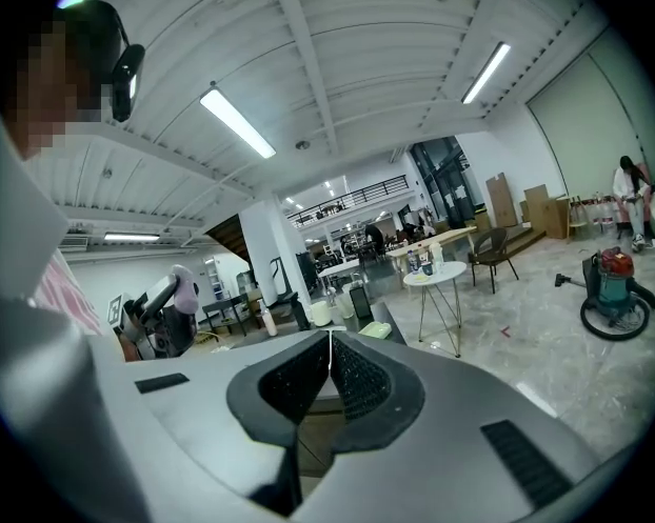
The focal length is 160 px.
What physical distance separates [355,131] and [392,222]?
328.4 cm

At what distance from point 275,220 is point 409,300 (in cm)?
273.3

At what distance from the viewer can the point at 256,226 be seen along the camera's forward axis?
354.8cm

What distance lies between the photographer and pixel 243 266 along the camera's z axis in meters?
5.127

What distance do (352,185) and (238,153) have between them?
3.925 m

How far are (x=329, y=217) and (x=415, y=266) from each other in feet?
13.106

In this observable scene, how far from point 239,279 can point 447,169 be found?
303.00 inches

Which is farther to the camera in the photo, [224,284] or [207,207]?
[224,284]

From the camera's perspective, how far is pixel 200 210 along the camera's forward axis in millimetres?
2934

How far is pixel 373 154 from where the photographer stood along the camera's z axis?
2651 millimetres

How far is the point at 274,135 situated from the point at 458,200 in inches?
232.06

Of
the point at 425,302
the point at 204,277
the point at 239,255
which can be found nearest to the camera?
the point at 425,302

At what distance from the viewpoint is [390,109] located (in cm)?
161.1

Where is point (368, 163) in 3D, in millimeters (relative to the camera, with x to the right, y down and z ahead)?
(1384, -3343, 4799)

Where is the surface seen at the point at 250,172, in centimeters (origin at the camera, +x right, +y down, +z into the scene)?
(-139.2, -158.1, 244.3)

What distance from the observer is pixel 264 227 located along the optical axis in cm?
375.4

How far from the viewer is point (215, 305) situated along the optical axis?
9.372 ft

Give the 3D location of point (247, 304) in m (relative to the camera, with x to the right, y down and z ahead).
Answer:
(-1.735, 0.957, 3.250)

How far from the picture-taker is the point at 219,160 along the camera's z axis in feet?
6.070

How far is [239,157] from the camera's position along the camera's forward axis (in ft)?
6.484

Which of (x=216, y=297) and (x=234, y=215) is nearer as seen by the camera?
(x=234, y=215)

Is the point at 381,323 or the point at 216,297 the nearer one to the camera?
the point at 381,323

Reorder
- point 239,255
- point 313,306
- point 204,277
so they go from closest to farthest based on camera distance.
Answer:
1. point 313,306
2. point 204,277
3. point 239,255
